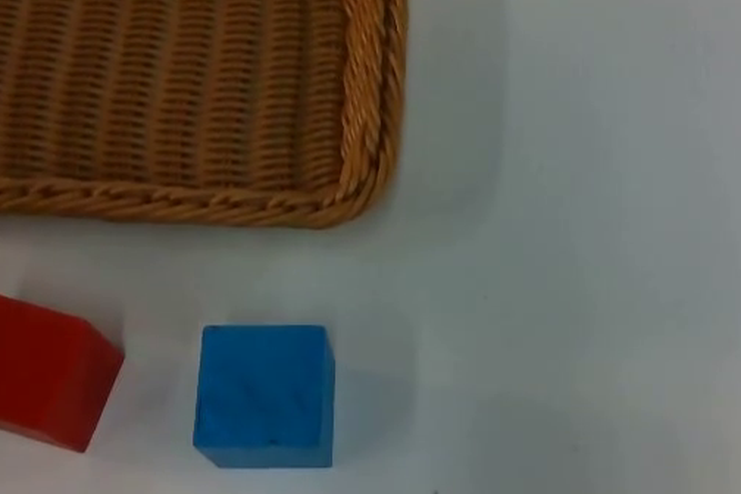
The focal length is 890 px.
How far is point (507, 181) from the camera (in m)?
0.434
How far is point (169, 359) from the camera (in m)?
0.407
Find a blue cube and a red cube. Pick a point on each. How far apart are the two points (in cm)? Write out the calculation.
Blue cube: at (265, 396), depth ≈ 34.7 cm
Red cube: at (27, 368), depth ≈ 35.6 cm
Difference in the image plane ≈ 9.5 cm
Depth difference = 35.6 - 34.7 = 0.9 cm
Total distance = sqrt(difference in the image plane^2 + depth difference^2) = sqrt(9.5^2 + 0.9^2) = 9.5 cm
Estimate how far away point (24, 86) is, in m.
0.441
